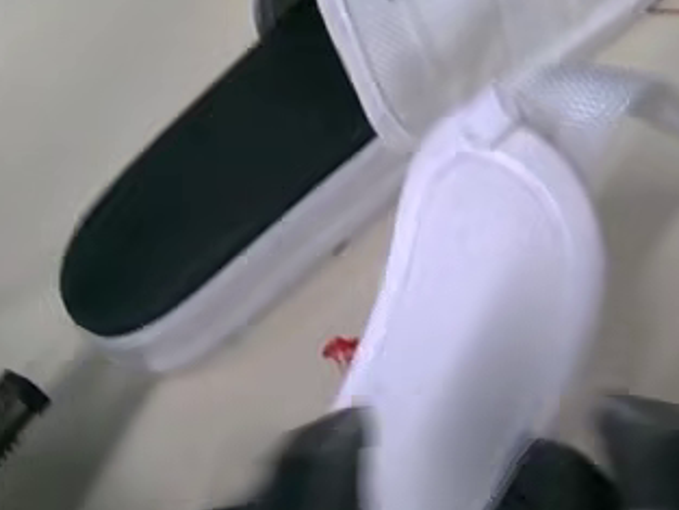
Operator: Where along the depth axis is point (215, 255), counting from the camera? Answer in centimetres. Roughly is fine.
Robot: Depth: 25 centimetres.
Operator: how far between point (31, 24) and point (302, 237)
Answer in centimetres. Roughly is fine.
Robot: Around 31 centimetres, point to point.
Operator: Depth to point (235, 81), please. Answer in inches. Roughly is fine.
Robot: I'd say 12 inches.
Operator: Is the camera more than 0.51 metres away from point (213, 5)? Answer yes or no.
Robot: no
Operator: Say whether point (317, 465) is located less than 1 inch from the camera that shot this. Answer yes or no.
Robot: no
